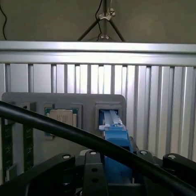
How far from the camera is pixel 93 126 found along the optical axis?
0.269 meters

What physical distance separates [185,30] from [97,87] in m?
1.149

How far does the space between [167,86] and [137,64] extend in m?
0.065

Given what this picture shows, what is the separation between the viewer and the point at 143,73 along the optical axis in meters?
0.271

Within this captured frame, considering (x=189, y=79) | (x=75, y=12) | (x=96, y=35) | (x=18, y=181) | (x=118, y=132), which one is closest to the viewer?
(x=18, y=181)

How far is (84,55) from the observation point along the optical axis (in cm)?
27.2

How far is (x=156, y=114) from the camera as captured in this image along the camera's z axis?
0.902 ft

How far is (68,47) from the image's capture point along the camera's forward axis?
271 mm

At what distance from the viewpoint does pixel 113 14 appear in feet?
2.370

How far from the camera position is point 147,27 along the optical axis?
44.24 inches

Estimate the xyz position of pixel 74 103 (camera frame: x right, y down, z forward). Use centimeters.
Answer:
(-3.8, 1.0, 26.6)

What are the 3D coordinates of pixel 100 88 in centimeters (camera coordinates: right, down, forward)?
(0.4, -1.6, 27.4)

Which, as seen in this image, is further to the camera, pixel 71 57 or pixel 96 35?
pixel 96 35

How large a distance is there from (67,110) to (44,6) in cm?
110.5

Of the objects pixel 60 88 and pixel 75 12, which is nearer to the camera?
pixel 60 88

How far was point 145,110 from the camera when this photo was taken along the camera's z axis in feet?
0.903

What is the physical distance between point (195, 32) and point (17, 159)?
4.319ft
